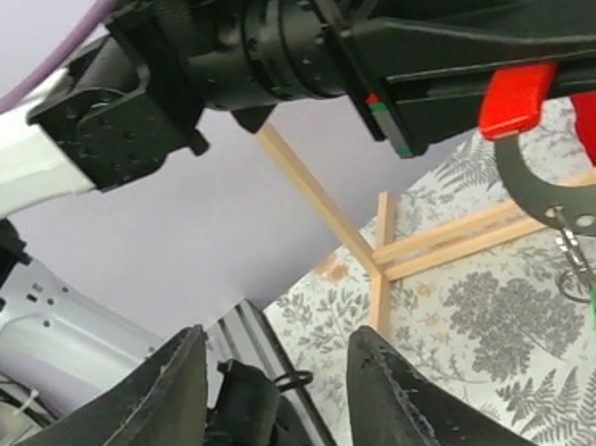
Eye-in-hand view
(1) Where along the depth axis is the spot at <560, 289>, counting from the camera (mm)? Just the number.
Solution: 638
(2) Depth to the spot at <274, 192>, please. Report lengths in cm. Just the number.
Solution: 88.4
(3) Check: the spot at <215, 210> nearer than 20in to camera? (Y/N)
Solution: N
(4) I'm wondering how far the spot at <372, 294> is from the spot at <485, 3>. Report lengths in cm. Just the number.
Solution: 54.8
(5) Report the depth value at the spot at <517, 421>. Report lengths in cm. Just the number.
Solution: 56.9
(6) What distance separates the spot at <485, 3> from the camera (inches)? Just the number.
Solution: 8.8
